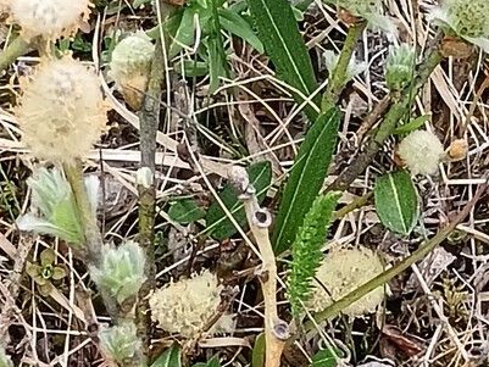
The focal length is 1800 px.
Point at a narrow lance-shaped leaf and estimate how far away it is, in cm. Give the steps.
Pixel: (305, 178)
Opposite edges: (276, 252), (334, 107)
Apparent size = √((334 − 276)² + (252 − 107)²) = 156 px
Physical size ≈ 4.4 cm
Depth = focal length × physical size ÷ apparent size = 1800 × 4.4 ÷ 156 = 50.8 cm
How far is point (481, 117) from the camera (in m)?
0.571
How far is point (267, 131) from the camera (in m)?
0.563
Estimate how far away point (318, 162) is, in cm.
50.4
